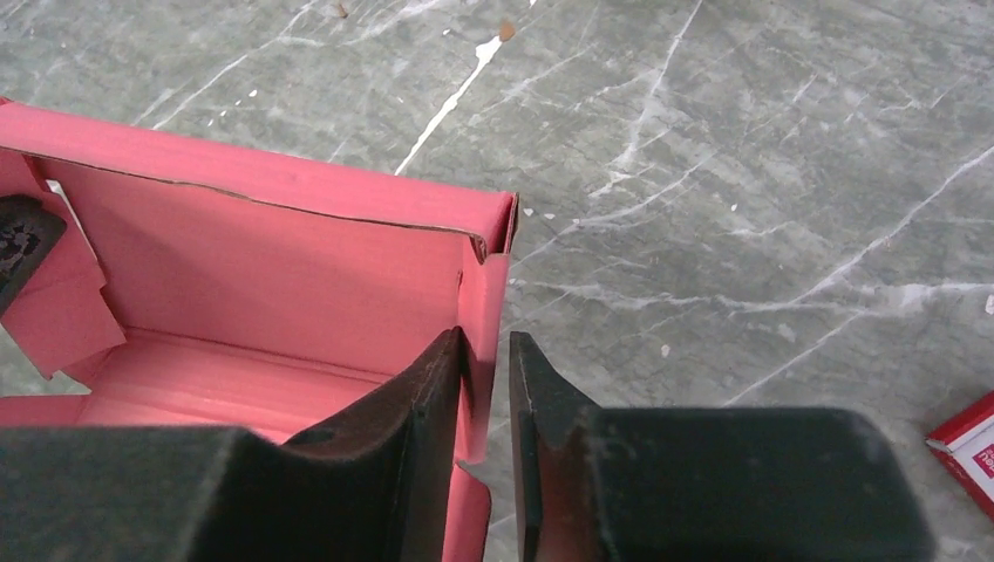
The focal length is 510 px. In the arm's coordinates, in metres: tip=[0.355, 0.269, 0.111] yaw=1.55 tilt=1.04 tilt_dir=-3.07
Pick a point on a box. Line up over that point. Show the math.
Box: at (253, 278)
Going straight down, the gripper lands at: (528, 350)
Offset right in the picture ≈ -0.065 m
Offset up in the picture ≈ 0.019 m
Picture right, in the arm's axes = (cos(yaw), sin(yaw)) = (cos(1.55), sin(1.55)) = (0.021, 1.000)
Picture up, in the arm's axes = (-sin(yaw), cos(yaw)) = (-1.000, 0.021)
Move = offset right × picture right + offset up × picture up = -0.065 × (0.021, 1.000) + 0.019 × (-1.000, 0.021) = (-0.020, -0.065) m
Goal = tip + move = (0.355, 0.269) + (-0.020, -0.065) = (0.335, 0.204) m
Distance to move = √((-0.020)² + (-0.065)²) = 0.068 m
Lined up already (within 0.02 m)? 0.068 ≥ 0.02, so no
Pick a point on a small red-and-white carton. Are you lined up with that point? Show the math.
Small red-and-white carton: at (961, 441)
Going straight down, the gripper lands at: (528, 350)
Offset right in the picture ≈ 0.177 m
Offset up in the picture ≈ -0.038 m
Picture right, in the arm's axes = (cos(yaw), sin(yaw)) = (cos(1.55), sin(1.55)) = (0.021, 1.000)
Picture up, in the arm's axes = (-sin(yaw), cos(yaw)) = (-1.000, 0.021)
Move = offset right × picture right + offset up × picture up = 0.177 × (0.021, 1.000) + (-0.038) × (-1.000, 0.021) = (0.042, 0.176) m
Goal = tip + move = (0.355, 0.269) + (0.042, 0.176) = (0.397, 0.445) m
Distance to move = √(0.042² + 0.176²) = 0.181 m
Lined up (within 0.02 m)? 0.181 ≥ 0.02, so no
